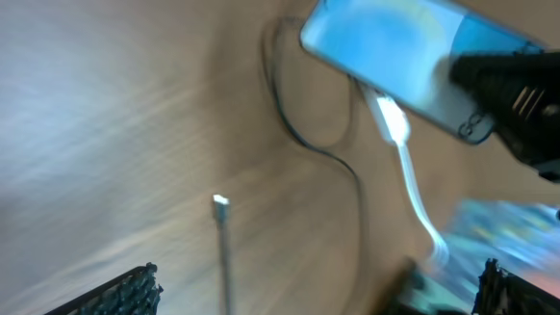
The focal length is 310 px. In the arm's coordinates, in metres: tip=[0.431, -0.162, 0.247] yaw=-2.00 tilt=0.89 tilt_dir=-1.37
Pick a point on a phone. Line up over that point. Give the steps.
Phone: at (394, 41)
Going straight down, the gripper lands at: (107, 214)
Offset right in the image ≈ 0.130 m
Offset up in the image ≈ 0.130 m
Image right, in the arm's axes = (cos(yaw), sin(yaw)) = (cos(-2.00), sin(-2.00)) = (-0.416, -0.909)
Image up, in the arm's axes = (-sin(yaw), cos(yaw)) = (0.909, -0.416)
Move = offset right × image right + offset up × image up = 0.130 × (-0.416, -0.909) + 0.130 × (0.909, -0.416) = (0.064, -0.172) m
Target = tip + move = (0.431, -0.162) + (0.064, -0.172) = (0.495, -0.334) m
Length of the move = √(0.064² + (-0.172)²) = 0.184 m
Lined up already (within 0.02 m)? 0.184 ≥ 0.02, so no
